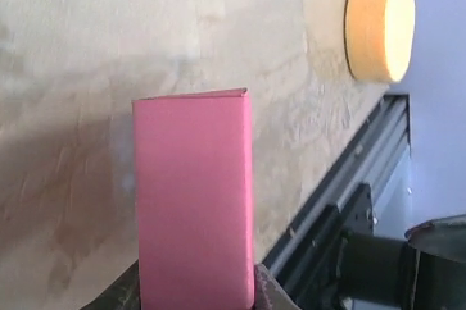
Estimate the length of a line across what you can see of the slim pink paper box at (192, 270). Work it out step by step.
Actual size ≈ 2.4 cm
Edge pixels: (140, 271), (252, 269)
Size in the image = √((252 − 140)² + (271 − 269)²) = 112 px
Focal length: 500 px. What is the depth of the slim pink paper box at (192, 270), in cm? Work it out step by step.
Distance = focal length × actual size ÷ size in the image = 500 × 2.4 ÷ 112 = 10.7 cm
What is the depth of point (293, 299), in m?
0.39
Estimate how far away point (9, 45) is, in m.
0.18
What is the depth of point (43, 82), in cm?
19.0
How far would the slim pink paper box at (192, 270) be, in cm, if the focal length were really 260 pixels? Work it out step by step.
Distance = focal length × actual size ÷ size in the image = 260 × 2.4 ÷ 112 = 5.6 cm
